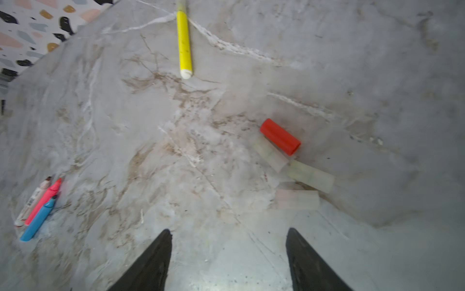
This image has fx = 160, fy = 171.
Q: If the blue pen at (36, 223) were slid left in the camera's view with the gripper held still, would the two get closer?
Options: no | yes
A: no
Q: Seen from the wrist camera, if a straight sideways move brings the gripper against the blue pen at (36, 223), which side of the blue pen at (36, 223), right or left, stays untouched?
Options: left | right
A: left
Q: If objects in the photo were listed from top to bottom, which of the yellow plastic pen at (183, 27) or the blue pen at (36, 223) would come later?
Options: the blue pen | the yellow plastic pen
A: the blue pen
